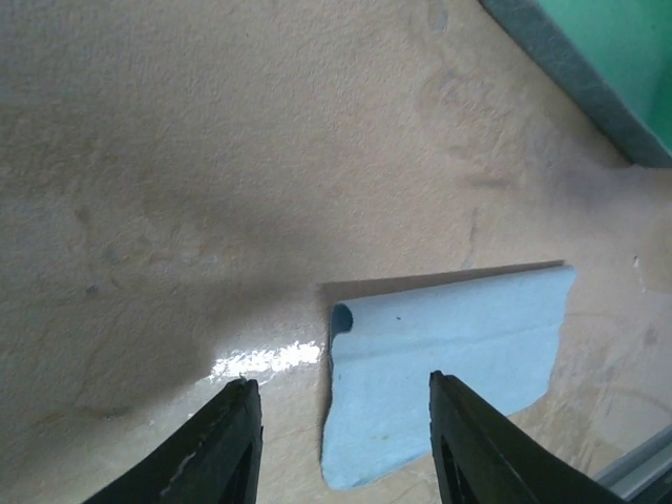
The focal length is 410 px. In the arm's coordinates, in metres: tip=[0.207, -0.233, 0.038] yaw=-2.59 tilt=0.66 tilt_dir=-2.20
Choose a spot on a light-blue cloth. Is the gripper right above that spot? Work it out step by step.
Light-blue cloth: pixel (488, 331)
Going straight down, the gripper lands at: (284, 354)
Offset right in the image: about 0.092 m
Offset up in the image: about -0.015 m (as if seen from straight overhead; perspective puts the point's pixel above the landing spot)
Image right, in the arm's axes = (cos(yaw), sin(yaw)) = (cos(-2.59), sin(-2.59)) = (-0.852, -0.524)
Image up, in the arm's axes = (-sin(yaw), cos(yaw)) = (0.524, -0.852)
Move = offset right * image right + offset up * image up = 0.092 * (-0.852, -0.524) + (-0.015) * (0.524, -0.852) = (-0.086, -0.035) m
Goal = tip + move = (0.207, -0.233) + (-0.086, -0.035) = (0.121, -0.268) m
Length of the move = sqrt((-0.086)^2 + (-0.035)^2) = 0.093 m
Lined up (within 0.02 m)? 0.093 >= 0.02, so no
